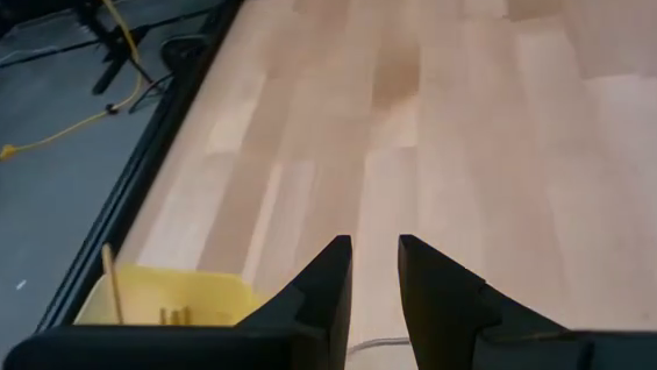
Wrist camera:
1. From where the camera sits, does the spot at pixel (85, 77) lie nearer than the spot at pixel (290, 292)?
No.
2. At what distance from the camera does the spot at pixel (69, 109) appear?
2672mm.
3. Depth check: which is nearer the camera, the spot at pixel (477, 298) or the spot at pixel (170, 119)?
The spot at pixel (477, 298).
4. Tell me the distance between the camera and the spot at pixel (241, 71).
497mm.
